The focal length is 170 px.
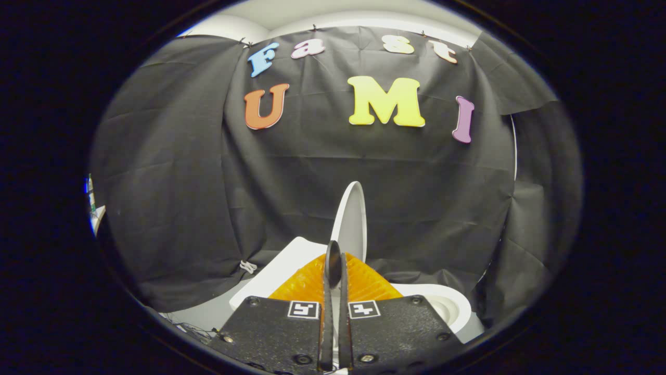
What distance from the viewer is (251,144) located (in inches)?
36.63

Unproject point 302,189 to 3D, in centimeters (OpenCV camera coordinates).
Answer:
(-21.6, -0.2, 99.7)

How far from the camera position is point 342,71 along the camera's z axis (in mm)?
722

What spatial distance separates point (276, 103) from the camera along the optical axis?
834 millimetres

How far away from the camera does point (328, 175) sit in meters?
0.94

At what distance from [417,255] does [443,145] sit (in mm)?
826

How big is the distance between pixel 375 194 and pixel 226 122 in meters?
1.09

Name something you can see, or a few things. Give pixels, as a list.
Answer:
- small white cord (248,266)

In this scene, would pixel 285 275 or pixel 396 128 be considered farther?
pixel 396 128

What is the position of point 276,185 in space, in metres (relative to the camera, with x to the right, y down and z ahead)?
(-0.391, -0.036, 1.022)

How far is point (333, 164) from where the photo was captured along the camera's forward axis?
909 millimetres

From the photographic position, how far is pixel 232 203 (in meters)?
1.02

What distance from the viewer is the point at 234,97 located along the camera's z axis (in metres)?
0.79

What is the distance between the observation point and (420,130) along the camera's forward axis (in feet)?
2.47

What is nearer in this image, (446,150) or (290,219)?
(446,150)

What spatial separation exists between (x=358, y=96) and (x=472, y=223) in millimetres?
1108

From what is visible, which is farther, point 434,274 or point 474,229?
point 434,274

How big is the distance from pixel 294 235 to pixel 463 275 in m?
1.29
